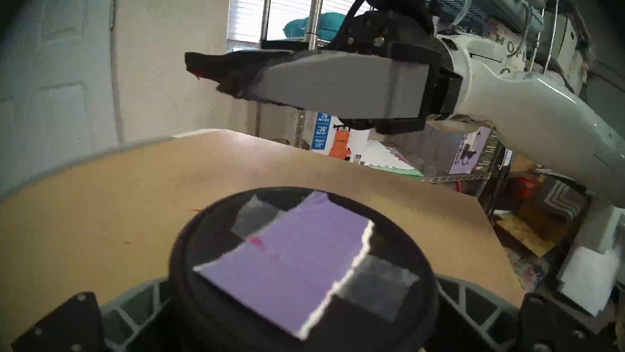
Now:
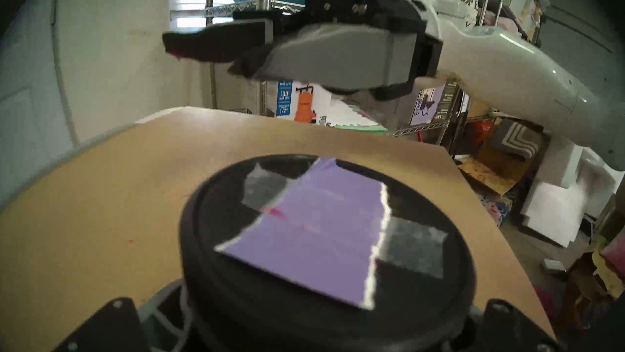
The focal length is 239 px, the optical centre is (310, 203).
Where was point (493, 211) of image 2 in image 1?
[529, 274]
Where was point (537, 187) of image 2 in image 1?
[574, 251]
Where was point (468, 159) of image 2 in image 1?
[509, 215]
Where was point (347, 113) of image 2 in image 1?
[383, 155]
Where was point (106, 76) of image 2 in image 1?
[160, 90]
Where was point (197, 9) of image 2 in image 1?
[252, 41]
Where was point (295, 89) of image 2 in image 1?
[333, 126]
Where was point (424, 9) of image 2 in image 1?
[454, 48]
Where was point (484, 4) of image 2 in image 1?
[532, 56]
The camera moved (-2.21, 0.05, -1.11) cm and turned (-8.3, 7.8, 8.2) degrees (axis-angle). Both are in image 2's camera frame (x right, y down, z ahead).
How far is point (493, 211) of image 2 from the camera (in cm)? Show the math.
In image 1: (529, 274)
Lens distortion: too large to triangulate
Depth by eye ≈ 150.7 cm
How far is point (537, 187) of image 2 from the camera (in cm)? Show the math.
In image 1: (574, 251)
Lens distortion: too large to triangulate
Depth by eye ≈ 145.4 cm
